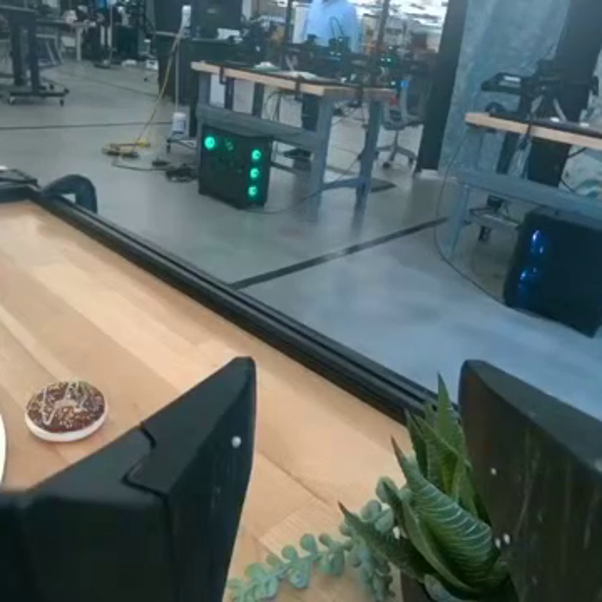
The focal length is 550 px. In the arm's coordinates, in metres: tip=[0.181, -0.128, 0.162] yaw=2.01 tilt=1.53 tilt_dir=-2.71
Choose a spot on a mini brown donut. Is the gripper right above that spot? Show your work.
Mini brown donut: pixel (67, 407)
Spot straight below the gripper: below the image
Gap right in the image ≈ -0.144 m
Gap up in the image ≈ 0.198 m
Image right, in the arm's axes = (cos(yaw), sin(yaw)) = (cos(2.01), sin(2.01)) = (-0.425, 0.905)
Image up, in the arm's axes = (-sin(yaw), cos(yaw)) = (-0.905, -0.425)
Move = gap right * image right + gap up * image up = -0.144 * (-0.425, 0.905) + 0.198 * (-0.905, -0.425) = (-0.118, -0.214) m
Target = tip + move = (0.181, -0.128) + (-0.118, -0.214) = (0.063, -0.342) m
Length of the move = sqrt((-0.118)^2 + (-0.214)^2) = 0.244 m
Lined up (within 0.02 m)? 0.244 >= 0.02, so no
